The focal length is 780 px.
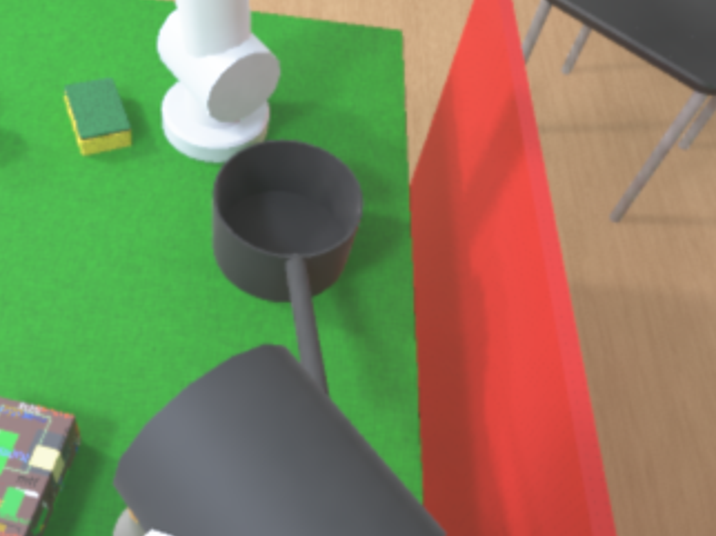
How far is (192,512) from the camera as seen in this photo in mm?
285

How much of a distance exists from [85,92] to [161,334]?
35.9 centimetres

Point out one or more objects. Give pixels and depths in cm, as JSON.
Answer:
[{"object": "pot", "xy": [285, 219], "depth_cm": 96.4}, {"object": "sponge", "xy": [98, 116], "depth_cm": 96.4}]

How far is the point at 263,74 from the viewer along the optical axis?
36.45 inches

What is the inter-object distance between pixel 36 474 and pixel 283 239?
387mm

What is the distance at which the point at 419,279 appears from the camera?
4.531 ft

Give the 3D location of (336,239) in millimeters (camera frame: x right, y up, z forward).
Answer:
(-28, 37, 961)

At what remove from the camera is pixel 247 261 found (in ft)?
2.77

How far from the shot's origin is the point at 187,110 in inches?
38.83

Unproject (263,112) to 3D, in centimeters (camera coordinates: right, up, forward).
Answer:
(-12.7, 20.7, 101.7)

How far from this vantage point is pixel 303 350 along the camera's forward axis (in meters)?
0.74

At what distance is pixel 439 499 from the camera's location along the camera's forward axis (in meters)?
1.12

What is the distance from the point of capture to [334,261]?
2.855 ft
